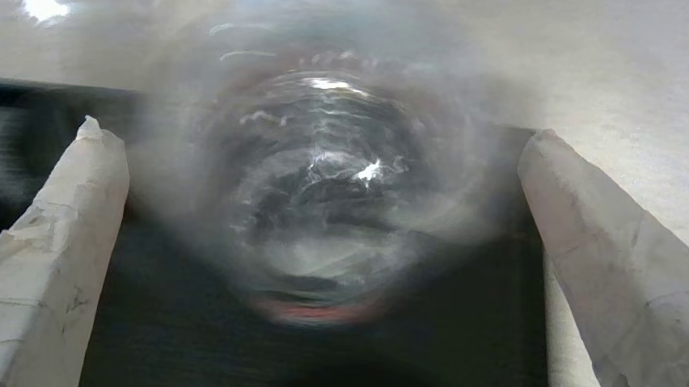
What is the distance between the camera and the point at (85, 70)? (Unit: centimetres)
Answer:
~22 cm.
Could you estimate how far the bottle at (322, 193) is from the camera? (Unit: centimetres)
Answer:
~19 cm.
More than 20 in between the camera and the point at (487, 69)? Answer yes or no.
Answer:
No.
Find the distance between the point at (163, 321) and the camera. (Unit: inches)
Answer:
~7 in.
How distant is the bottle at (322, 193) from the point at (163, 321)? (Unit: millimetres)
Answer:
~76 mm.
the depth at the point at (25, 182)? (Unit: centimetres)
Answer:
~20 cm.
